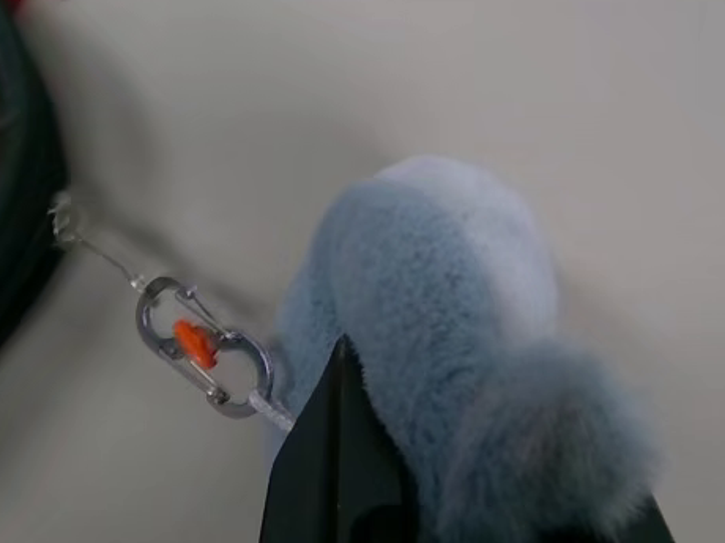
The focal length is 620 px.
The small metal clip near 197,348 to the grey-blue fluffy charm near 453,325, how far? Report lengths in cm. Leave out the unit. 7.3
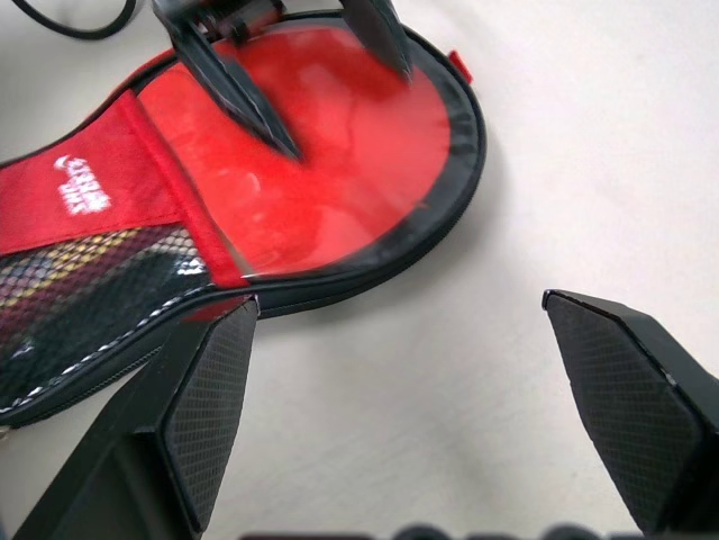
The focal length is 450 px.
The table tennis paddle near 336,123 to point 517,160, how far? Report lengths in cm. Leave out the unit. 9.0
